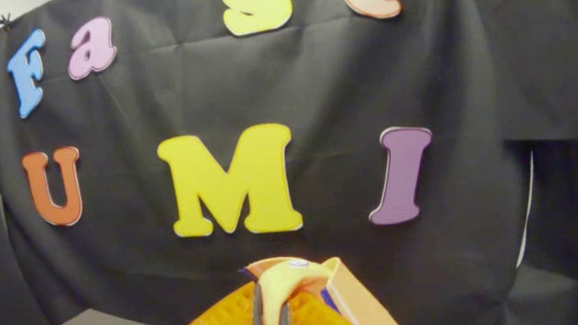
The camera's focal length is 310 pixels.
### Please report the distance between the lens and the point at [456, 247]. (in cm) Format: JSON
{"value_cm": 71.3}

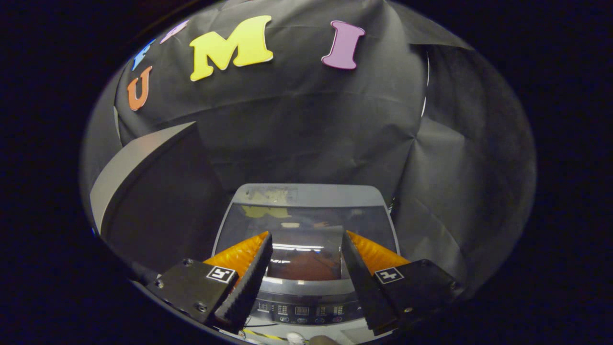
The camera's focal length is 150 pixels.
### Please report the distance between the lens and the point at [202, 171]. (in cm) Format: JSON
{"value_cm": 29.3}

